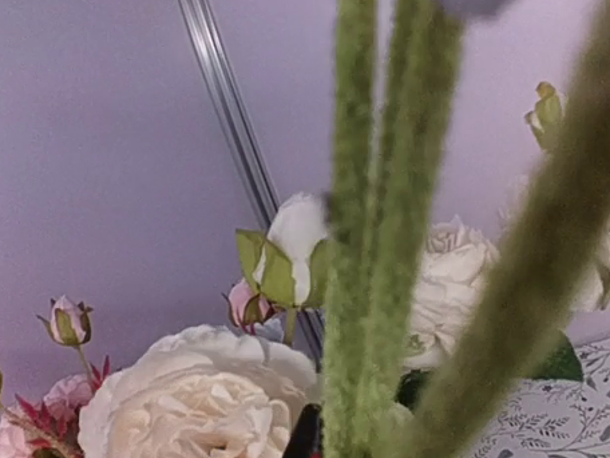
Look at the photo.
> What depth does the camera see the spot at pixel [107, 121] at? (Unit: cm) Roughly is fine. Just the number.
42
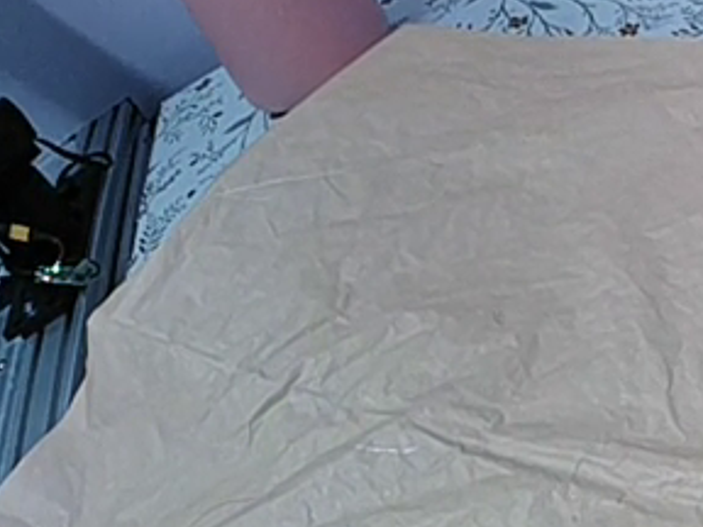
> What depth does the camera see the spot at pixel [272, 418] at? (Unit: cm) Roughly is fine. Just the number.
38
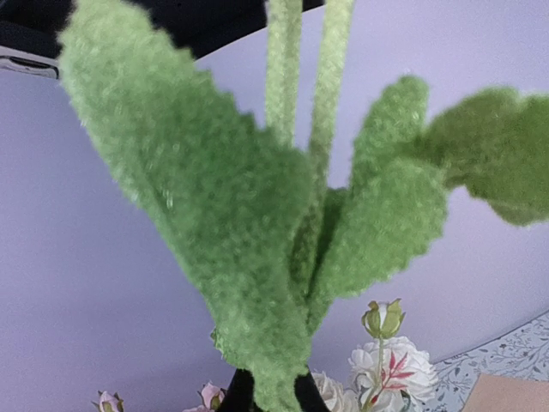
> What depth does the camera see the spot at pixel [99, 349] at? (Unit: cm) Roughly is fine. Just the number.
33
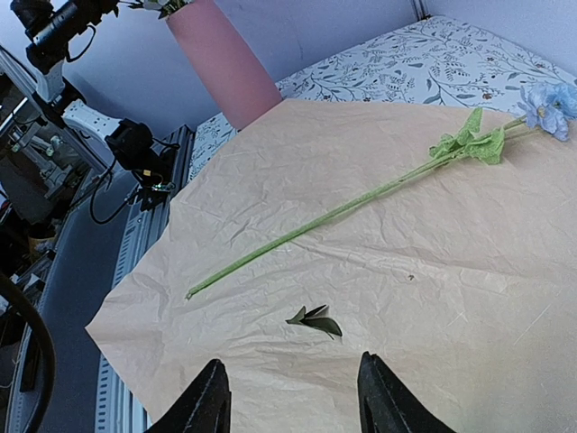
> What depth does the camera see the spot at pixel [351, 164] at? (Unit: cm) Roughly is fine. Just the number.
40
